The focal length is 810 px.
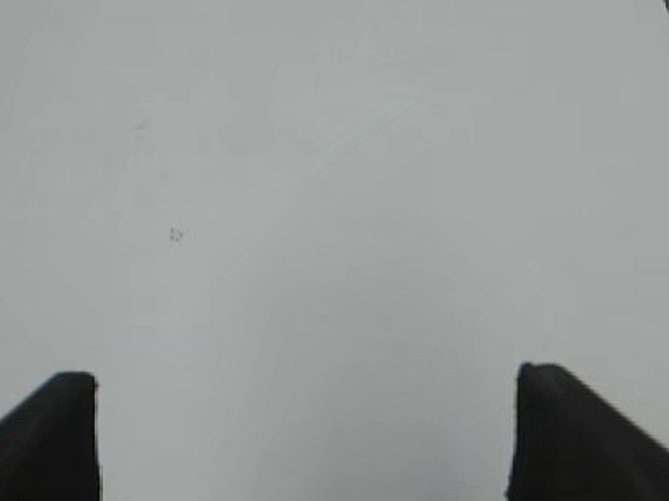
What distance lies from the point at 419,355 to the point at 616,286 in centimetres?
11.0

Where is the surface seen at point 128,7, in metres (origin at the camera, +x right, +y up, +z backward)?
(-0.131, 0.155, -0.522)

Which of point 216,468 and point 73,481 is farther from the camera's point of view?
point 216,468

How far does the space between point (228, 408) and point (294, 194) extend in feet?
0.419

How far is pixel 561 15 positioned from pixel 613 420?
482mm

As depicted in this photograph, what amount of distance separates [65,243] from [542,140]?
10.51 inches

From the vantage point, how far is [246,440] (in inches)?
13.84

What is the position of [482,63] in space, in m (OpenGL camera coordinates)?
(0.091, 0.115, -0.505)

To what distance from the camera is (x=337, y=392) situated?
0.368 m

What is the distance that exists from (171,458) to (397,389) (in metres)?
0.104

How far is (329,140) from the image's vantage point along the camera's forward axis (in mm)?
460

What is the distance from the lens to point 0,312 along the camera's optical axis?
0.384 m

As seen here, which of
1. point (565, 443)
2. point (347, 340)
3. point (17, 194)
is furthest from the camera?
point (17, 194)

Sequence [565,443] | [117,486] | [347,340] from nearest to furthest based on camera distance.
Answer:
[565,443]
[117,486]
[347,340]

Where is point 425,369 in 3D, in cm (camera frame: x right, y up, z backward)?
(4.2, -5.5, -37.7)

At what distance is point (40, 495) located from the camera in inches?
3.72

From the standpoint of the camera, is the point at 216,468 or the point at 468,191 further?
the point at 468,191

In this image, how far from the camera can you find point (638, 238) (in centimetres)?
42.9

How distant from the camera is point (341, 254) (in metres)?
0.413

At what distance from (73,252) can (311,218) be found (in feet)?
0.398

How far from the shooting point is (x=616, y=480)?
87 mm

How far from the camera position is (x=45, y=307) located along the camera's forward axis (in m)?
0.387

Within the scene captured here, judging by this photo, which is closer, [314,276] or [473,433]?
[473,433]
